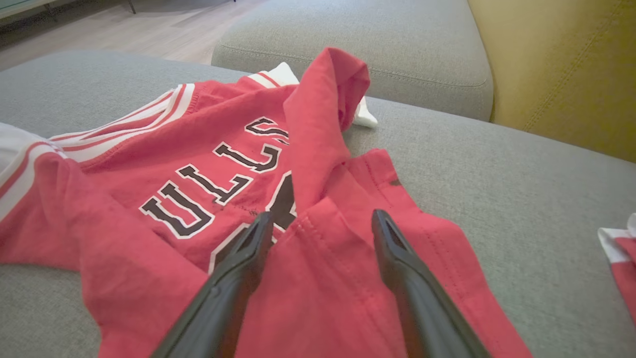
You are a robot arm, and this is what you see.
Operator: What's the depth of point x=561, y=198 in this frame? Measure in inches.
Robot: 7.2
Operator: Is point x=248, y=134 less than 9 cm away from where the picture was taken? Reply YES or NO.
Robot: NO
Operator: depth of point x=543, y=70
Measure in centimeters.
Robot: 33.4
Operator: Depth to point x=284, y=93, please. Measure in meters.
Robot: 0.199
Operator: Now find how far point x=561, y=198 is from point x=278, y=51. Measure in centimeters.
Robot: 46.2
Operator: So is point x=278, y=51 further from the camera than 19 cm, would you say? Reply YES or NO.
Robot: YES
